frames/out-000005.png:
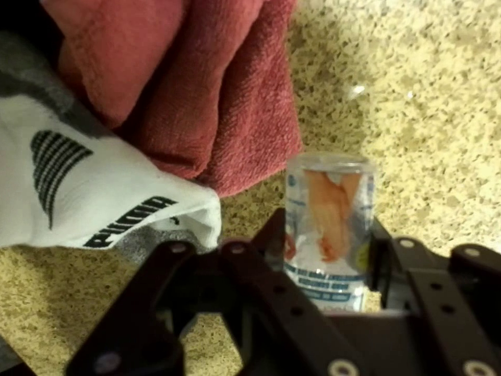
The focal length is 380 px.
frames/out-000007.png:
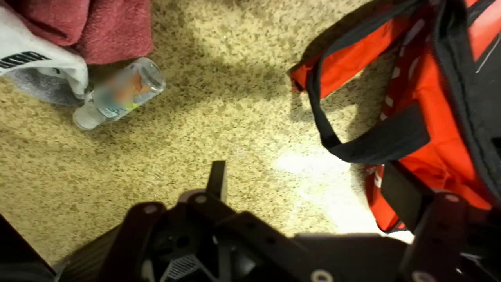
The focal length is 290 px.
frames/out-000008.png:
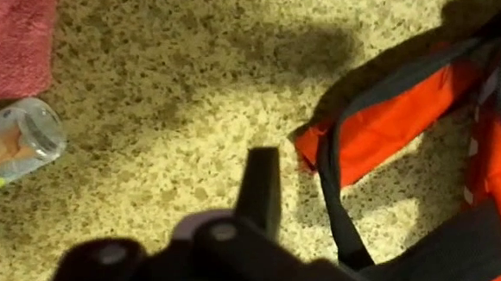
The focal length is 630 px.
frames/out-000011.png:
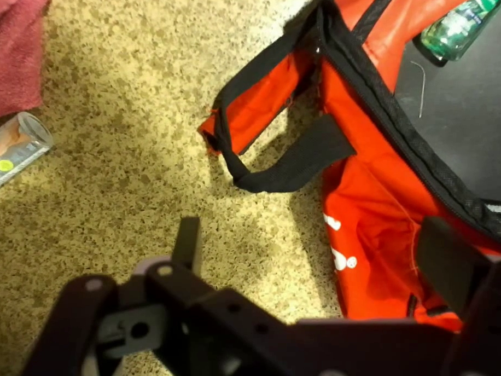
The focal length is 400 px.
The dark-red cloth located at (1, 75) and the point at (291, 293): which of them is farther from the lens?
point at (291, 293)
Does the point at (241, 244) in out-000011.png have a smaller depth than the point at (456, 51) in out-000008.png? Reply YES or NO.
NO
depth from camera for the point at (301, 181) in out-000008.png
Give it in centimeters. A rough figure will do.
38
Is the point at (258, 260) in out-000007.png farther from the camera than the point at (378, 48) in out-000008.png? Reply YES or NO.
NO
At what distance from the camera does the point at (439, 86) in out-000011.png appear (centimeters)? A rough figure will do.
35
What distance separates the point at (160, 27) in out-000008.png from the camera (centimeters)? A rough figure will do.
34
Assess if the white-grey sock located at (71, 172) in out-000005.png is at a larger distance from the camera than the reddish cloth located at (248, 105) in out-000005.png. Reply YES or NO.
NO
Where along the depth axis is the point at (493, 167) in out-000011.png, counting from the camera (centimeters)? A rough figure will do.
37
